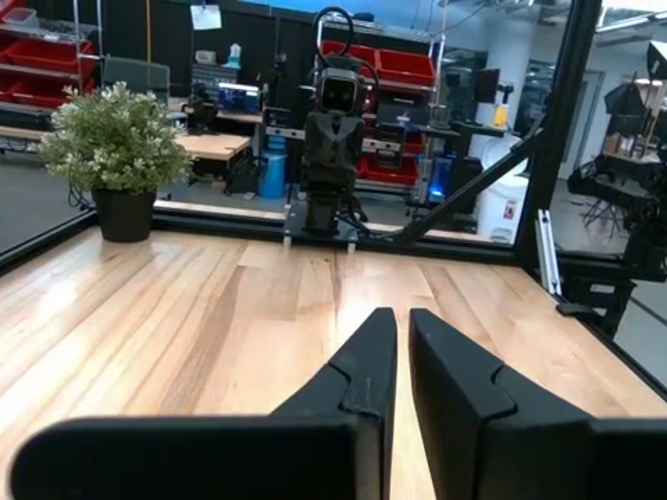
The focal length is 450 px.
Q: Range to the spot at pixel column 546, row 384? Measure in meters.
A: 0.443m.
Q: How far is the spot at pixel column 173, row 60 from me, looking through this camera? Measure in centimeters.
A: 467.6cm.
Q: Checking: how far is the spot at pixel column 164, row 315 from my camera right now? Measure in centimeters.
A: 49.5cm.
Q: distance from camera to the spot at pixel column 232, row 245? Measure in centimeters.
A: 72.6cm.
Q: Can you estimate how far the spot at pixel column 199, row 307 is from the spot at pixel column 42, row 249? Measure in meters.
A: 0.265m.
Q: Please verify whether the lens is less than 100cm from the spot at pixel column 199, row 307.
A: Yes.
